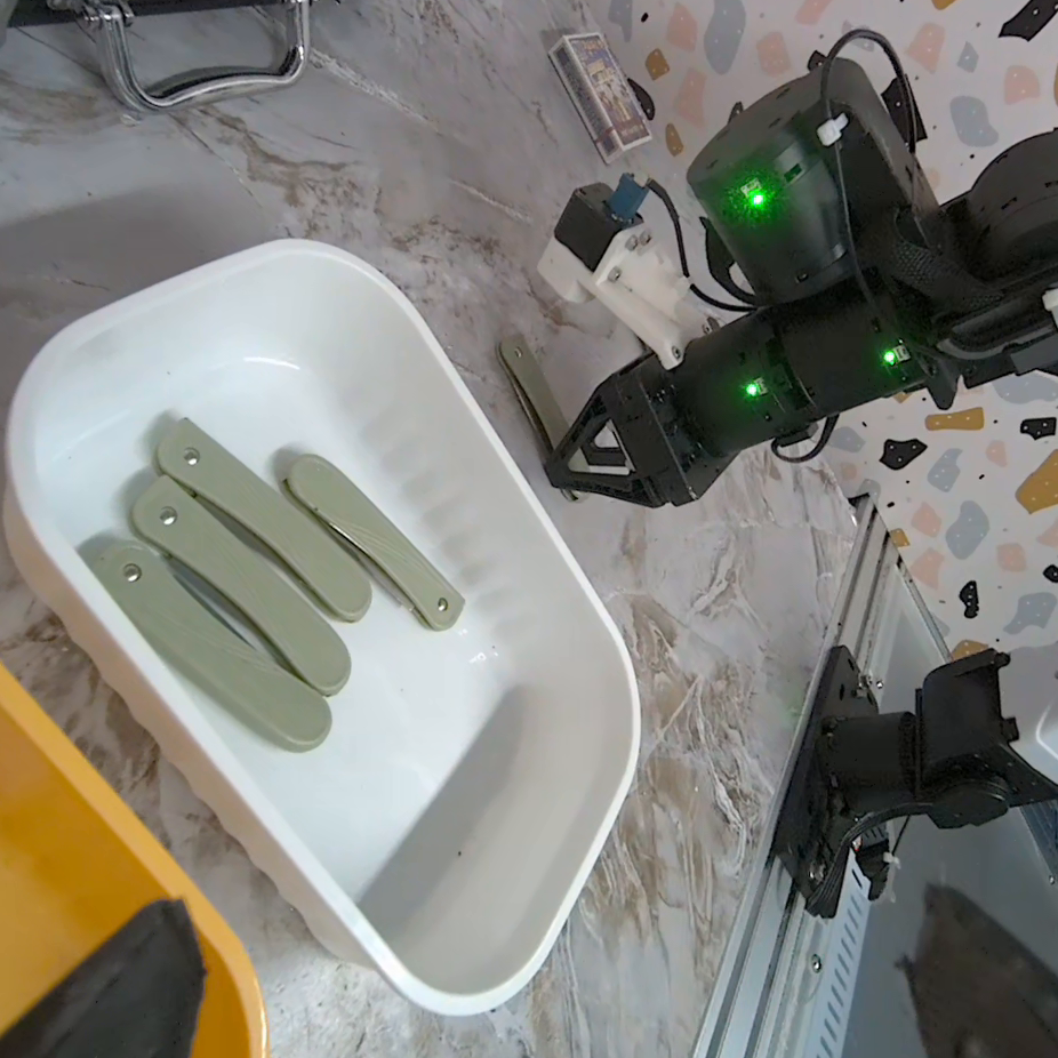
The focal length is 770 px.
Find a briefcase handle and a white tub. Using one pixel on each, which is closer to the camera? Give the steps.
Briefcase handle: at (93, 0), depth ≈ 28.4 cm
White tub: at (427, 833), depth ≈ 31.6 cm
Compare the depths: 28.4 < 31.6
Closer: briefcase handle
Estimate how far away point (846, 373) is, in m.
0.323
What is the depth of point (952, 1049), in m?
0.083
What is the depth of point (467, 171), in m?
0.465
